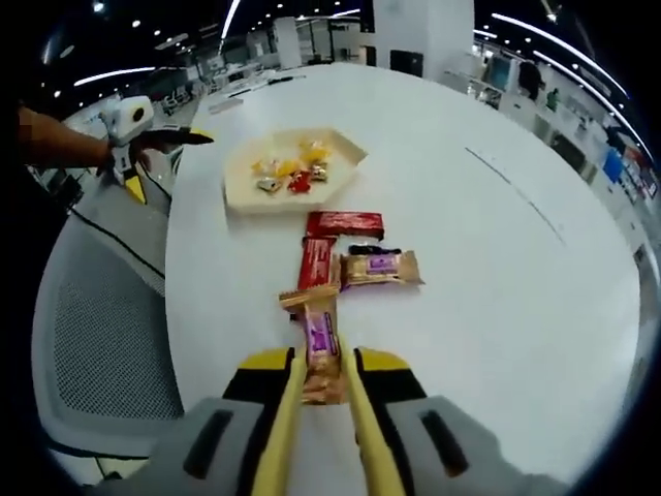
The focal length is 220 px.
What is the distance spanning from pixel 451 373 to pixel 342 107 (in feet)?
2.012

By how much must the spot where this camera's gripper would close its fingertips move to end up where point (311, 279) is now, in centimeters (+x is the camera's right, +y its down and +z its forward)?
(-2.5, -3.1, 7.0)

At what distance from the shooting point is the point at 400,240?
0.232m

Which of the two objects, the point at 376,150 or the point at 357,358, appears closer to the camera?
the point at 357,358

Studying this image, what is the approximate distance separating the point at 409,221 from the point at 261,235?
179 mm

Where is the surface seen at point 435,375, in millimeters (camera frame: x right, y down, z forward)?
(94, 106, 149)

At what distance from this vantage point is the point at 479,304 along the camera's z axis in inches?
7.01

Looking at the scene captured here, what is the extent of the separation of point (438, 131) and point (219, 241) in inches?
19.36

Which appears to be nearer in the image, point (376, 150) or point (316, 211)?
point (316, 211)

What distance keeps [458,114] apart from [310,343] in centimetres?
72.9

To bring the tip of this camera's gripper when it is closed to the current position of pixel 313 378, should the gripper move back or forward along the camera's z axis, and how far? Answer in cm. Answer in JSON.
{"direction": "back", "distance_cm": 2.0}

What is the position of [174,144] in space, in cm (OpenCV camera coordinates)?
(-27.8, -19.8, 28.7)

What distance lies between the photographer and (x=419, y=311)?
0.605 ft

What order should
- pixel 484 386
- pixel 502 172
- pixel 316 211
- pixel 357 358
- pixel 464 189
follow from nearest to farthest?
pixel 357 358, pixel 484 386, pixel 316 211, pixel 464 189, pixel 502 172

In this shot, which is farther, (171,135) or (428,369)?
(171,135)

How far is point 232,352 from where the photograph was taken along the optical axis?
0.579ft

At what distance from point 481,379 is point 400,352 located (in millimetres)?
90

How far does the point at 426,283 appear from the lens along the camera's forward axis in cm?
19.9

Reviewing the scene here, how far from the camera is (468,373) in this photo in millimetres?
143

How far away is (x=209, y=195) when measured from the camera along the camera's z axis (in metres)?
0.318

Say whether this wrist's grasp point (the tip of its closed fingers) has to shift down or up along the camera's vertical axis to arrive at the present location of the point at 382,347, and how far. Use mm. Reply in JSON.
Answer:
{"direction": "down", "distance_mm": 26}

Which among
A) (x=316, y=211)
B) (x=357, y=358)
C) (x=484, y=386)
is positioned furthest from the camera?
(x=316, y=211)

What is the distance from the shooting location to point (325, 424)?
13.6cm

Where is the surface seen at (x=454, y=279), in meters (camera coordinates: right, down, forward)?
(0.134, 0.028, 0.197)

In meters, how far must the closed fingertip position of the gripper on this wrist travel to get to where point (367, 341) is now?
0.057

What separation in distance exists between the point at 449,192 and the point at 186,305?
37.7 centimetres

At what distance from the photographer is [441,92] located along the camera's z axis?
637 millimetres
